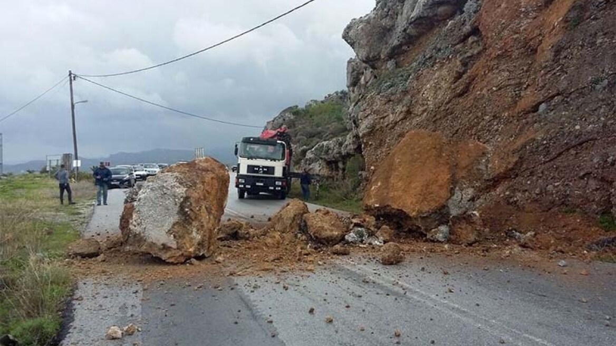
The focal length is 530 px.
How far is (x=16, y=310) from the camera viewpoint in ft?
21.9

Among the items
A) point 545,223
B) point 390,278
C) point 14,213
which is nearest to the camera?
point 390,278

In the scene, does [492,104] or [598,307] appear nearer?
[598,307]

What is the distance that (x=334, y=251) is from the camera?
34.1 feet

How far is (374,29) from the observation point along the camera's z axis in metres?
25.3

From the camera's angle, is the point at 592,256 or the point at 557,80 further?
the point at 557,80

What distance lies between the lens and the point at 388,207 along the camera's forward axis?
12047 millimetres

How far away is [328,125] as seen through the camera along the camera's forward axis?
44.1 meters

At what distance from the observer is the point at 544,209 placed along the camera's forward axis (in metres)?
11.5

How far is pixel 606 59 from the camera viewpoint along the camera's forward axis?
12.0m

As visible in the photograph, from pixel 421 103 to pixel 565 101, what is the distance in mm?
5811

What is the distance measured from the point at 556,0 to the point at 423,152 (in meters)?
5.80

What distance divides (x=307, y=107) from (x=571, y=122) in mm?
45488

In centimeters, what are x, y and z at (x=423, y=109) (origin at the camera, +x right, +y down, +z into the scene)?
(381, -207, 1745)

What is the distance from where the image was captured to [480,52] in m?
16.2

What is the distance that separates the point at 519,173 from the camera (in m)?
12.2

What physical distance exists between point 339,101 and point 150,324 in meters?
53.6

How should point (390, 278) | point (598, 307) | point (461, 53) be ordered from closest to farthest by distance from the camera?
point (598, 307) → point (390, 278) → point (461, 53)

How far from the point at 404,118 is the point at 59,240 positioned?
11.5m

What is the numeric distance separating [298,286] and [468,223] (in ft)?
16.3

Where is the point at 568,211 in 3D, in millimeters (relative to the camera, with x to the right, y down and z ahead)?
(5482, 815, 11148)

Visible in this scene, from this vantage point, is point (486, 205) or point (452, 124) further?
point (452, 124)

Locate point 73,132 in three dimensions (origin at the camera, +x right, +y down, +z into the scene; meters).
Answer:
(-18.73, -3.22, 42.38)
